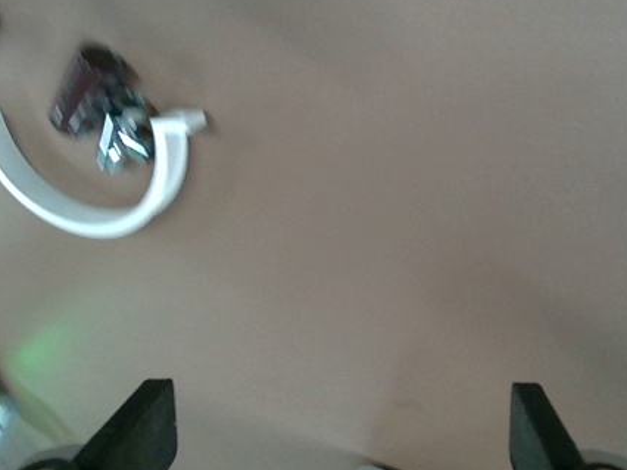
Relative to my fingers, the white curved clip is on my left.
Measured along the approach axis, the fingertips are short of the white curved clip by 10.5 in.
